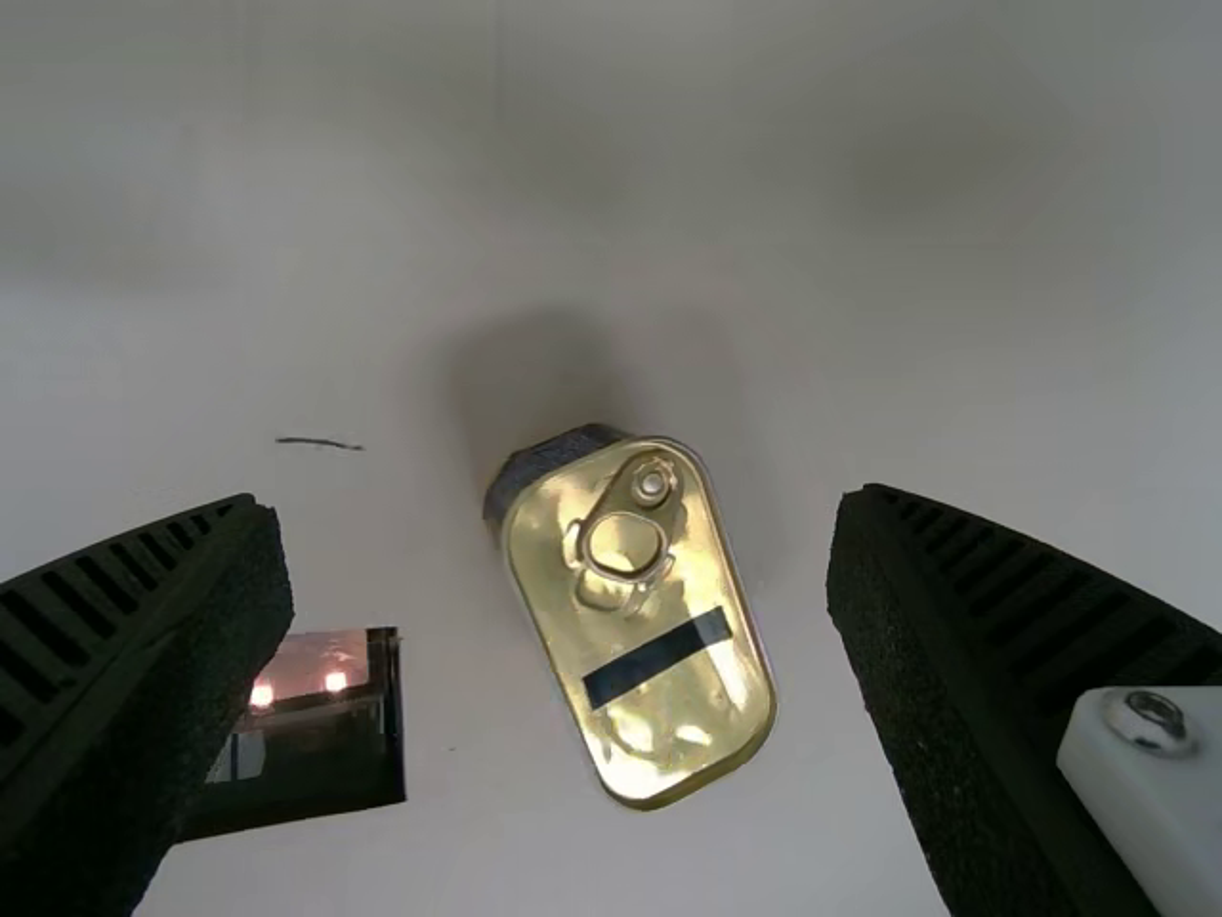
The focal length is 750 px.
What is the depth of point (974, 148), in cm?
23.9
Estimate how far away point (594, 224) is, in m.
0.210
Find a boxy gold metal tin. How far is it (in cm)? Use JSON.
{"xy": [617, 553], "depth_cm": 17.0}
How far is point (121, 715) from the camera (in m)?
0.073
